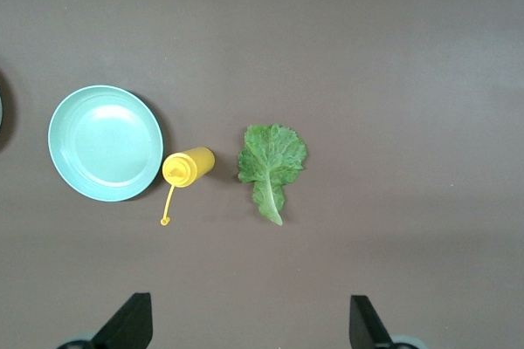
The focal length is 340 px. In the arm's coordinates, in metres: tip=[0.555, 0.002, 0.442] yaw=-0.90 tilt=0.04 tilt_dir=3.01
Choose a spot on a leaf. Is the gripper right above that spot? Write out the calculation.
Leaf: pixel (272, 154)
Where the gripper would land: (275, 178)
Gap right in the image ≈ -0.003 m
Gap up in the image ≈ 0.042 m
Image right, in the arm's axes = (cos(yaw), sin(yaw)) = (cos(-0.90), sin(-0.90)) = (0.622, -0.783)
Image up, in the arm's axes = (-sin(yaw), cos(yaw)) = (0.783, 0.622)
Move = gap right × image right + gap up × image up = -0.003 × (0.622, -0.783) + 0.042 × (0.783, 0.622) = (0.031, 0.028) m
Target = tip + move = (0.555, 0.002) + (0.031, 0.028) = (0.586, 0.030) m
Length of the move = √(0.031² + 0.028²) = 0.042 m
Lined up (within 0.02 m)? 0.042 ≥ 0.02, so no
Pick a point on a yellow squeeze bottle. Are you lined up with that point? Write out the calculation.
Yellow squeeze bottle: pixel (183, 167)
Where the gripper would land: (275, 178)
Gap right in the image ≈ -0.118 m
Gap up in the image ≈ 0.036 m
Image right, in the arm's axes = (cos(yaw), sin(yaw)) = (cos(-0.90), sin(-0.90)) = (0.622, -0.783)
Image up, in the arm's axes = (-sin(yaw), cos(yaw)) = (0.783, 0.622)
Move = gap right × image right + gap up × image up = -0.118 × (0.622, -0.783) + 0.036 × (0.783, 0.622) = (-0.045, 0.115) m
Target = tip + move = (0.555, 0.002) + (-0.045, 0.115) = (0.510, 0.117) m
Length of the move = √((-0.045)² + 0.115²) = 0.123 m
Lined up (within 0.02 m)? 0.123 ≥ 0.02, so no
